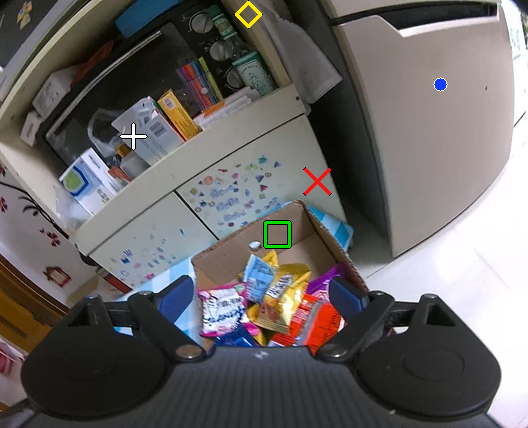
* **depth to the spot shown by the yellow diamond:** 11.1 inches
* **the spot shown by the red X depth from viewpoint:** 18.9 inches
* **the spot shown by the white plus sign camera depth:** 13.0 inches
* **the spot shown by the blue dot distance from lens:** 11.2 inches
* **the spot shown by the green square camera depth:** 14.7 inches
